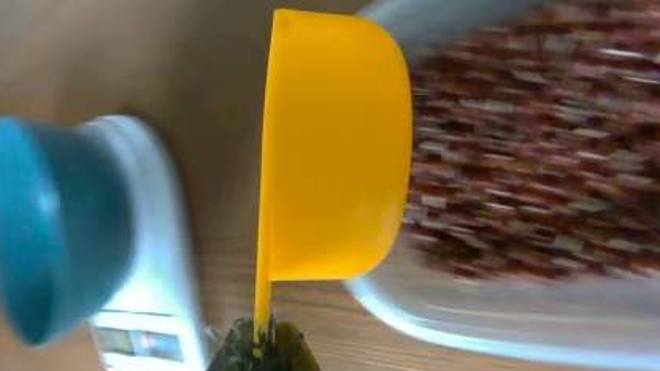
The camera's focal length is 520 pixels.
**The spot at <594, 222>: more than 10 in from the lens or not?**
no

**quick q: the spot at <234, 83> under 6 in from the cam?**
no

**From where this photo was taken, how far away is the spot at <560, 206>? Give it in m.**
0.181 m

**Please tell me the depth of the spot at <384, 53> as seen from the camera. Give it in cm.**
11.2 cm

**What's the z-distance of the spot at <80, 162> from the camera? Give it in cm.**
33.4 cm

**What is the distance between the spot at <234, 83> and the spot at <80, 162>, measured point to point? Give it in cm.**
11.9 cm

